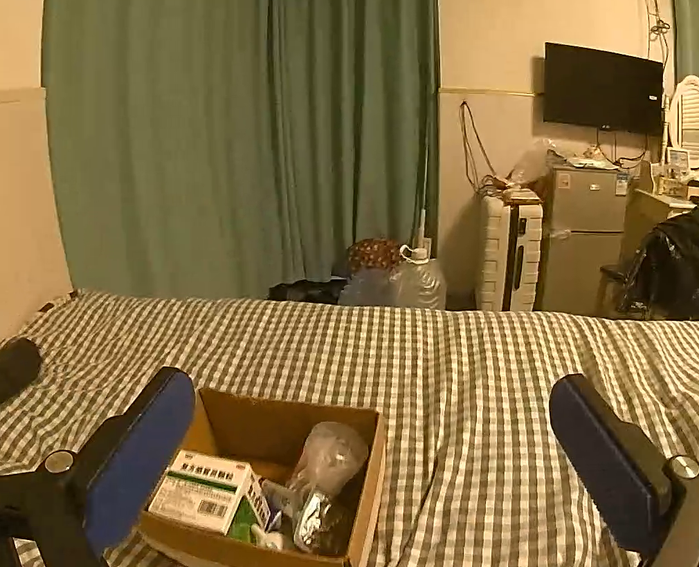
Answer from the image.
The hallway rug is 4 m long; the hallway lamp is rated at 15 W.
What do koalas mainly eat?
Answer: Eucalyptus leaves
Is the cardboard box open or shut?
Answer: Open
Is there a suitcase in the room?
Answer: Yes, a white one
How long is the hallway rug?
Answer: 4 m
At what distance from the camera does the wall television at (603, 88) appear?
Answer: The z-distance from the camera to the wall television at (603, 88) is 1.81 meters.
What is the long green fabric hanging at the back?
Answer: A curtain
